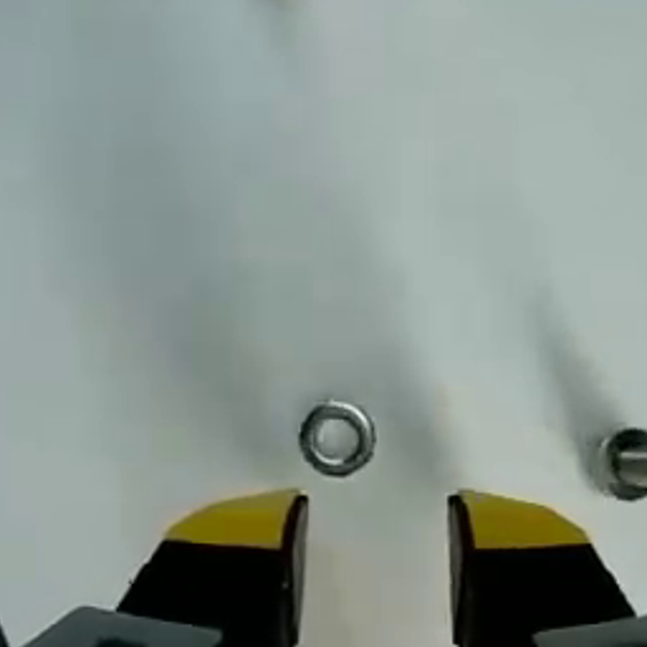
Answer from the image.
The breadth of the small metal washer seen at (332,410) is about 19 millimeters.
Measured from the camera, the small metal washer seen at (332,410) is 134 millimeters away.
